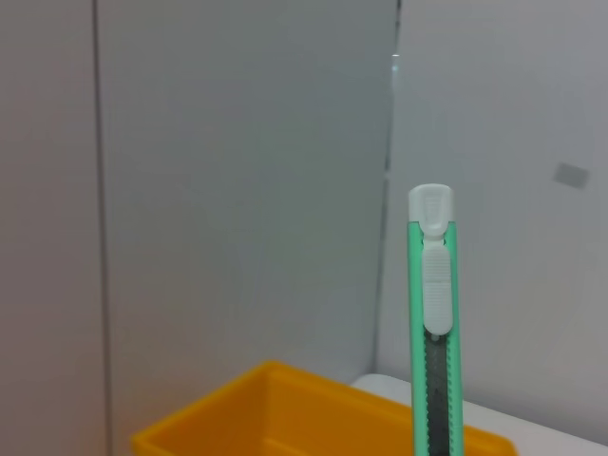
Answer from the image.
Which sits in front relative to the camera, pixel (x=372, y=57) or pixel (x=83, y=126)?
pixel (x=83, y=126)
please estimate depth for pixel (x=342, y=325)
Give it in centimeters. Roughly is fine. Just the number.
67
Find the distance between pixel (x=260, y=228) and the camera. Give it in centimeters. Roughly is fine. Just the number.
51
How far from the camera would you say pixel (x=536, y=59) is (centimeters)? Roughly is fine. Just the number.
59
From where this photo was taken, how far away is pixel (x=591, y=57) (centimeters)? Roughly is fine. Just the number.
57
